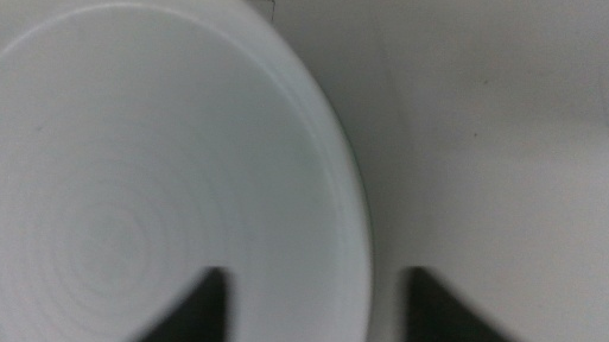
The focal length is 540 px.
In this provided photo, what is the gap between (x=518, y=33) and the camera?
6.15 inches

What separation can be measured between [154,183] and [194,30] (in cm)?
5.3

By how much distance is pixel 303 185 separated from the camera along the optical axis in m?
0.17

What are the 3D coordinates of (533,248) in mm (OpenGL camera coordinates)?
(65, -22, -156)

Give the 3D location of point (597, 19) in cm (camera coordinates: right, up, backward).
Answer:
(8.0, 4.2, -15.2)

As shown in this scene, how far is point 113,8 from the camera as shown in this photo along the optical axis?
18.3 centimetres

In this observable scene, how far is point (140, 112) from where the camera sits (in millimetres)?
181

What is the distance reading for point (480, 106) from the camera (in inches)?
6.23

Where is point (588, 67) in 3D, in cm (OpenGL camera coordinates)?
(7.8, 2.9, -15.3)

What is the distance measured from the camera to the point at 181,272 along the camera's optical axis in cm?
18.0

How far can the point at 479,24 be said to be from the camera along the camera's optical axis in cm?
15.8

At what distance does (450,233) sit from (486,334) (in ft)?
0.23

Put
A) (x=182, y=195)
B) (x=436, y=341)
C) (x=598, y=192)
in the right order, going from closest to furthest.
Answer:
1. (x=436, y=341)
2. (x=598, y=192)
3. (x=182, y=195)

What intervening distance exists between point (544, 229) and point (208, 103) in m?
0.11

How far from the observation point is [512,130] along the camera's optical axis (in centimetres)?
15.7

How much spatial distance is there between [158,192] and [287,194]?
1.78 inches

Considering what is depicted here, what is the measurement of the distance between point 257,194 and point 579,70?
100mm

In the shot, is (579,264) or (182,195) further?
(182,195)

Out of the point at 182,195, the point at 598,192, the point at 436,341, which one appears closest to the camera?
the point at 436,341

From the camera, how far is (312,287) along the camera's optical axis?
0.17 metres

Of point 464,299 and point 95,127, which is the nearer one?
point 464,299

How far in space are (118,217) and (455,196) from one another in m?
0.11
